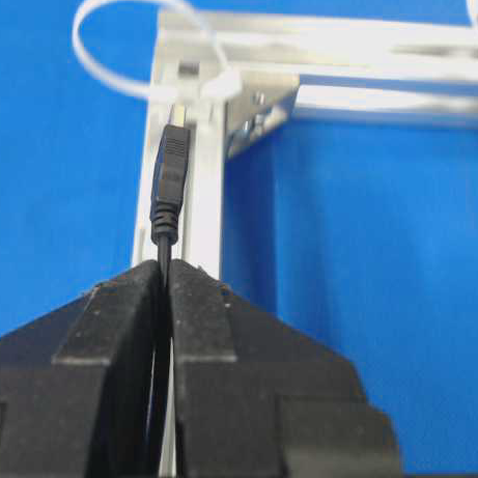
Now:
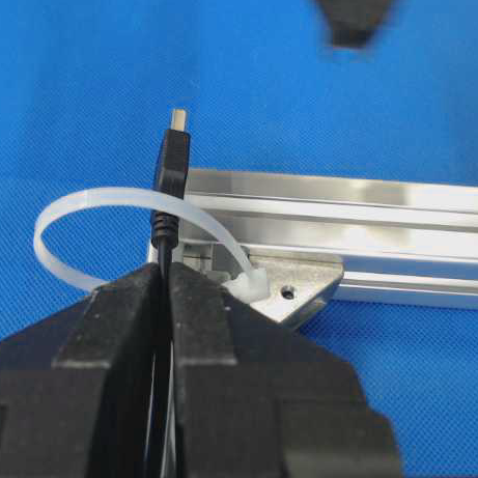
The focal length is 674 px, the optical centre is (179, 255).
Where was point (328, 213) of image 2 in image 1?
[288, 45]
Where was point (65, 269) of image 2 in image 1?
[93, 65]
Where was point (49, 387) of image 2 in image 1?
on the gripper
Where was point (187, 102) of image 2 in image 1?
out of view
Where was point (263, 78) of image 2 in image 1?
out of view
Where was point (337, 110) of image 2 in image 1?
out of view
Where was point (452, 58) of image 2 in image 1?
out of view
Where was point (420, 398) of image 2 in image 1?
[356, 186]
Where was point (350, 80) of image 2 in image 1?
out of view
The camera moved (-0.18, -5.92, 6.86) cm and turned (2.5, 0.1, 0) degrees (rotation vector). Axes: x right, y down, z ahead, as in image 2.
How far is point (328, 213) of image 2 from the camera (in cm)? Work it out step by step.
Same point in image 1: (288, 45)
Lens distortion: small
Without the rotation = (288, 45) rotated by (-2.5, -0.1, 0) degrees = (285, 77)
Shift in y = 77 − 213 = -136 px
Pixels from centre = 77 − 255 = -178 px
Depth = (focal length × move down − pixels from centre × move ahead) ÷ shift = (674 × (-5.92) − (-178) × 6.86) ÷ (-136) = (-3990.08 − (-1221.08)) ÷ (-136) = -2769 ÷ (-136) = 20.4 cm
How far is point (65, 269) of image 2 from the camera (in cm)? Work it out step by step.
Same point in image 1: (93, 65)
Lens distortion: small
Without the rotation = (93, 65) rotated by (-2.5, -0.1, 0) degrees = (93, 96)
Shift in y = 96 − 269 = -173 px
Pixels from centre = 96 − 255 = -159 px
Depth = (focal length × move down − pixels from centre × move ahead) ÷ shift = (674 × (-5.92) − (-159) × 6.86) ÷ (-173) = (-3990.08 − (-1090.74)) ÷ (-173) = -2899.34 ÷ (-173) = 16.8 cm
